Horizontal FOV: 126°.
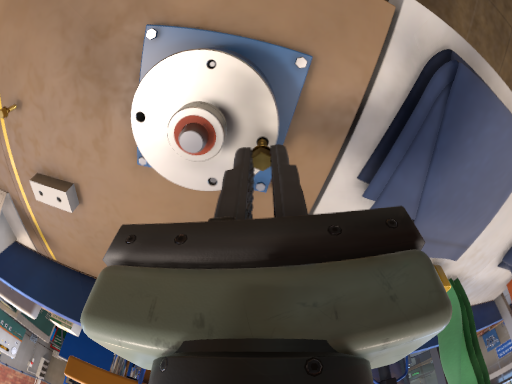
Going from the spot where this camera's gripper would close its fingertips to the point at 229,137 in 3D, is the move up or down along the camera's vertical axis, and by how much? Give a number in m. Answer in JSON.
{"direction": "up", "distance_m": 0.019}

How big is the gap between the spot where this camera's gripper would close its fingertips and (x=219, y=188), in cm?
6.3

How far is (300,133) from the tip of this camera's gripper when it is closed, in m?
0.085

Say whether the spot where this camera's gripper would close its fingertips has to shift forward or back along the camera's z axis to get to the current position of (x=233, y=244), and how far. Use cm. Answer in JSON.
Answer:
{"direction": "back", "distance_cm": 9.2}

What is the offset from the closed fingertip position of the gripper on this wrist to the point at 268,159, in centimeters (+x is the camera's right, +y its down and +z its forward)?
(0.4, 0.2, -0.7)

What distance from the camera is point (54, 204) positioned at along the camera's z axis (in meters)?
0.268

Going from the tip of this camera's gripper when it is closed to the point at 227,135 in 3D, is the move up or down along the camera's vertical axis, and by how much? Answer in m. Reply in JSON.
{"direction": "up", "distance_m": 0.021}

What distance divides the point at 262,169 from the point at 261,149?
0.014 metres

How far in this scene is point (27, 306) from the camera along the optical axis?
0.391m

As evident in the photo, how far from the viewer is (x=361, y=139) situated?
0.750 feet

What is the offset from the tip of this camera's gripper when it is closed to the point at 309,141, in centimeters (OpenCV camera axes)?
(5.1, -2.9, 7.1)

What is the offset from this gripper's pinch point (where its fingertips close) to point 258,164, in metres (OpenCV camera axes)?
(-0.002, 0.005, -0.004)

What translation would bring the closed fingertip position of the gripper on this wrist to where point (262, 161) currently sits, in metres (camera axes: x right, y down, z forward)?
(0.000, 0.003, -0.006)

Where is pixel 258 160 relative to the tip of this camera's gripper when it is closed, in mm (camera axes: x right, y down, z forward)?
(-2, 2, -6)

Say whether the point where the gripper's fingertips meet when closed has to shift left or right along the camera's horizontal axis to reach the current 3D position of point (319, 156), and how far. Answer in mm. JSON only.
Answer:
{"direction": "right", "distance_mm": 64}

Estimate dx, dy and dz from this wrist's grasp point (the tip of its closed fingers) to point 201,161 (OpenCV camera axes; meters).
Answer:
(-0.050, -0.002, 0.031)

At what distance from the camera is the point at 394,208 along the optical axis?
0.074 meters

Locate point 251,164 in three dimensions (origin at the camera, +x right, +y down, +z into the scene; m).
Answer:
(-0.003, -0.017, 0.144)

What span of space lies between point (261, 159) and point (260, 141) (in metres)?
0.027
